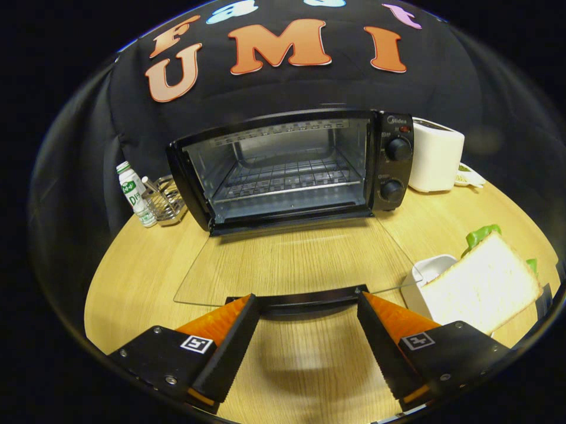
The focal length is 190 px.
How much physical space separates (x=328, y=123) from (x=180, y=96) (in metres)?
0.700

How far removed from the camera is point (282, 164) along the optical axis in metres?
0.427

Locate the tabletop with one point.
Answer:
(140,265)

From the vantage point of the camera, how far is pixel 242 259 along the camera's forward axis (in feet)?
0.878

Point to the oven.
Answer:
(293, 168)

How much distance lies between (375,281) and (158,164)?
37.81 inches

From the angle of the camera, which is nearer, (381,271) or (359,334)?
(359,334)

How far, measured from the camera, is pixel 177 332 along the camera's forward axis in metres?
0.070

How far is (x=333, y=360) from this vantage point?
12.6 cm

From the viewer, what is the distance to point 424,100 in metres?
0.471

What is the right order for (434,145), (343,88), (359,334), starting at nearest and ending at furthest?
(359,334), (434,145), (343,88)

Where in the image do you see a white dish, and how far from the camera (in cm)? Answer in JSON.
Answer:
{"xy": [423, 277], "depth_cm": 14.8}

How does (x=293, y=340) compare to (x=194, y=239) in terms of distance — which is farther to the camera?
(x=194, y=239)

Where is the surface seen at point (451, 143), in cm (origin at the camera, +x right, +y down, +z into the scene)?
(30.1, -15.2, 23.0)

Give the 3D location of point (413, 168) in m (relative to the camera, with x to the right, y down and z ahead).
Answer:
(0.259, -0.107, 0.318)

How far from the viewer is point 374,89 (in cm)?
49.0

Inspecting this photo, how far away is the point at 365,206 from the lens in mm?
274

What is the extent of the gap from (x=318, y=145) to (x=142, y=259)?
1.558ft

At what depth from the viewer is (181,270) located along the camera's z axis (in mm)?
263

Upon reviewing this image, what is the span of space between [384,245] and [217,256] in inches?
9.87

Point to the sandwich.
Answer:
(479, 285)
